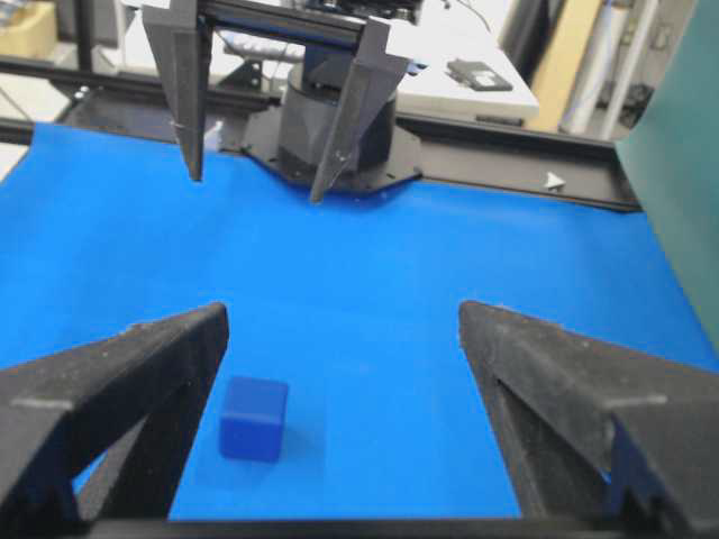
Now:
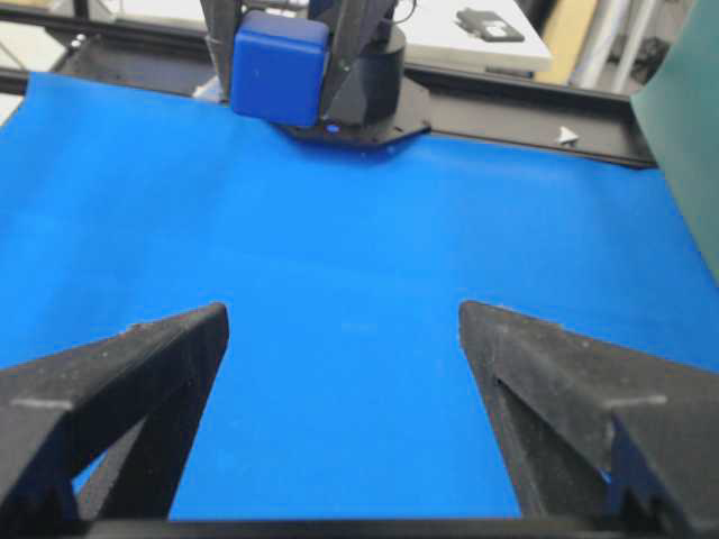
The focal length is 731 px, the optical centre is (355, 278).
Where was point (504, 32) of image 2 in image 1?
[493, 81]
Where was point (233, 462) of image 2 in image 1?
[230, 500]
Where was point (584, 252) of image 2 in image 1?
[572, 293]
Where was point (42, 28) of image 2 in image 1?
[46, 81]
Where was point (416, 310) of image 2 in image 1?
[408, 351]
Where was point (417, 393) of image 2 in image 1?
[410, 432]
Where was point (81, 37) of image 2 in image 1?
[84, 89]
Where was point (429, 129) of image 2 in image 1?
[420, 176]
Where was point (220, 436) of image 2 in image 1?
[218, 475]
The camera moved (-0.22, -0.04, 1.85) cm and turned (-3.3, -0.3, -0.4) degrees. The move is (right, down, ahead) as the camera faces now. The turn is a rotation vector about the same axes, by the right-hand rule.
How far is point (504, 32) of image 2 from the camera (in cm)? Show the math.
Same point in image 1: (493, 81)
Lens distortion: small
Corrected for the turn = (493, 81) rotated by (3.3, 0.3, 0.4) degrees = (501, 36)
Shift in y = 36 - 32 = 4 px, too small to triangulate
Depth by eye ≈ 114.6 cm
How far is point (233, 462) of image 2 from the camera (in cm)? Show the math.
Same point in image 1: (230, 500)
Lens distortion: small
Corrected for the turn = (230, 500) rotated by (3.3, 0.3, 0.4) degrees = (234, 454)
Shift in y = 454 - 462 = -8 px, too small to triangulate
Depth by eye ≈ 44.0 cm
